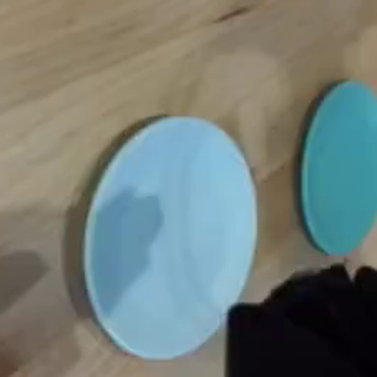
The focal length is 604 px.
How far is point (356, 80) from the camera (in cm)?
41.1
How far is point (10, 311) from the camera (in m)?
0.229
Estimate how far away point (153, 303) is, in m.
0.282
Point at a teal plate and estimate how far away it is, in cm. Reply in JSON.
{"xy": [346, 166], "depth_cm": 40.6}
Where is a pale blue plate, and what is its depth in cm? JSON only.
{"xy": [172, 233], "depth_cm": 28.6}
